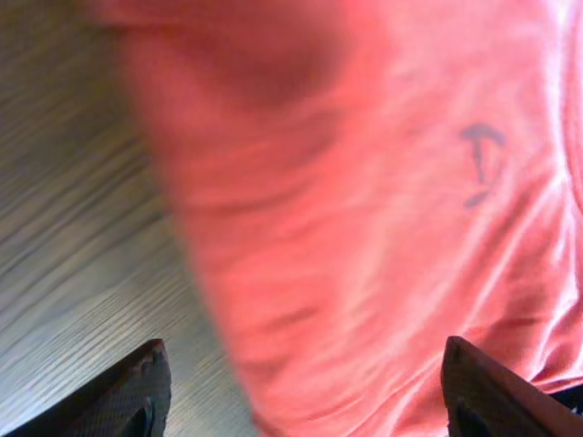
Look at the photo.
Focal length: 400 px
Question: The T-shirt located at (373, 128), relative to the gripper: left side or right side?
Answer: right

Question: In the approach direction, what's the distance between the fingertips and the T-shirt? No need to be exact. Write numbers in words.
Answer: sixty millimetres

